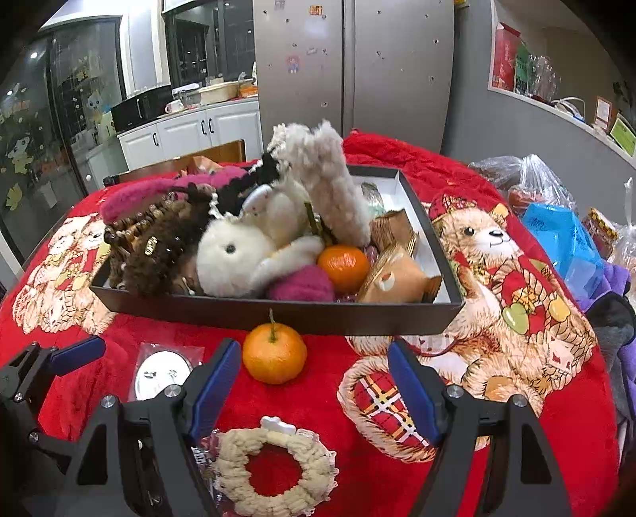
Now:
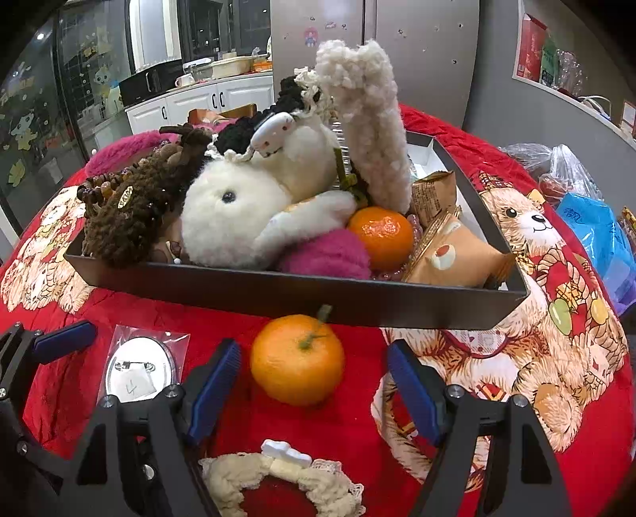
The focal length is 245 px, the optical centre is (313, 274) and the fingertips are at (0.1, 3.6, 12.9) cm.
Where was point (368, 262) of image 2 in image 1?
[331, 289]
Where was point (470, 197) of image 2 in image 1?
[425, 225]
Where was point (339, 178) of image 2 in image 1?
[310, 224]
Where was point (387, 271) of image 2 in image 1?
[348, 293]
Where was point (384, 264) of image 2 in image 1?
[345, 288]
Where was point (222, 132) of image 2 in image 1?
[220, 192]
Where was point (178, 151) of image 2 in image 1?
[187, 207]
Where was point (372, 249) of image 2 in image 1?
[335, 279]
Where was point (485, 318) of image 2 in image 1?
[430, 325]
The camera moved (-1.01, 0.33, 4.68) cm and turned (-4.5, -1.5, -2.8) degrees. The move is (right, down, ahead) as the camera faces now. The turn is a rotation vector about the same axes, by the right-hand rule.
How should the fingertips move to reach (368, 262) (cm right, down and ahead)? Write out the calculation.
Match in image 1: (331, 289)
Lens distortion: small
Without the rotation = (331, 289) rotated by (4.5, 1.5, 2.8) degrees = (337, 271)
Shift in x = 337 - 368 = -31 px
Pixels from centre = 337 - 313 = 24 px
Depth = (focal length * move right - pixels from centre * move ahead) / shift = (245 * (-1.01) - 24 * 4.68) / (-31) = (-247.45 - 112.32) / (-31) = -359.77 / (-31) = 11.6 cm
Right of the camera = (x - centre x) * depth / focal length = (368 - 313) * 11.6 / 245 = 2.6 cm
Down from the camera = (y - centre y) * depth / focal length = (262 - 274) * 11.6 / 245 = -0.6 cm
From the fingertips = (right, down, depth) - fingertips = (2.6, -0.6, 11.6) - (0.1, 3.6, 12.9) = (2.5, -4.2, -1.3) cm
If I closed now, would that point be between the fingertips? no
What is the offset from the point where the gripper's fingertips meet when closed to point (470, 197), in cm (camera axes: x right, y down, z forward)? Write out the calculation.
Match in image 1: (425, 225)
Lens distortion: too large to triangulate
Estimated depth: about 15.8 cm
Right of the camera: about 12.5 cm
Down from the camera: about -6.2 cm
From the fingertips = (right, down, depth) - fingertips = (12.5, -6.2, 15.8) - (0.1, 3.6, 12.9) = (12.4, -9.8, 2.9) cm
If I closed now, would that point be between the fingertips? no
